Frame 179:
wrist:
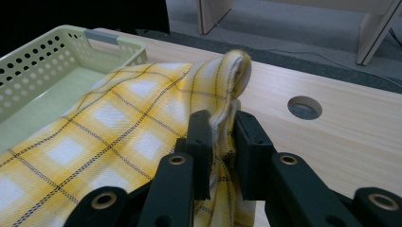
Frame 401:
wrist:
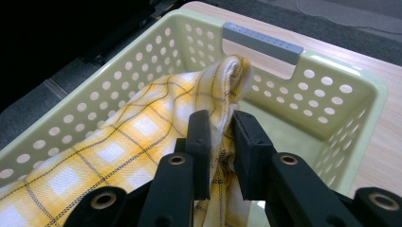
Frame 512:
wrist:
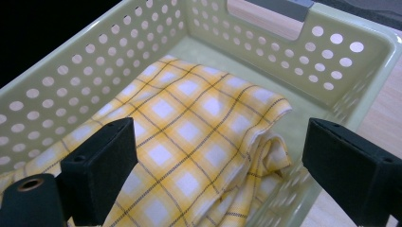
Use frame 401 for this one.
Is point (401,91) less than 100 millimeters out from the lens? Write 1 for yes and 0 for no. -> 0
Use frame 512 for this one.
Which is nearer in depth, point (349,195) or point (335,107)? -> point (349,195)
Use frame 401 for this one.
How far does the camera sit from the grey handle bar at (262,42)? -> 185 millimeters
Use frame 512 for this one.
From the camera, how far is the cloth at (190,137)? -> 164 millimeters
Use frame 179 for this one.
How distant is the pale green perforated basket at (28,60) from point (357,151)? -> 523 millimeters
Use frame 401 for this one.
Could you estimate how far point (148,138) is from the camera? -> 145 millimeters
